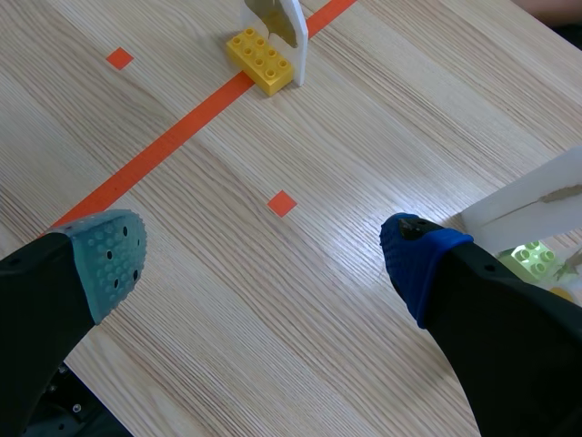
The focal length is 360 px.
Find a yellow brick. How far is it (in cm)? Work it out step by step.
Pixel: (249, 50)
Edges: (236, 36), (285, 85)
Apparent size = sqrt((285 - 236)^2 + (85 - 36)^2) = 69 px
True size ≈ 6.7 cm
Distance = focal length * true size / apparent size = 360 * 6.7 / 69 = 35.0 cm
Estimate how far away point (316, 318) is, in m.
0.301
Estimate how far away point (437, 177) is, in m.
0.354
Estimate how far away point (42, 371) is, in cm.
7.9
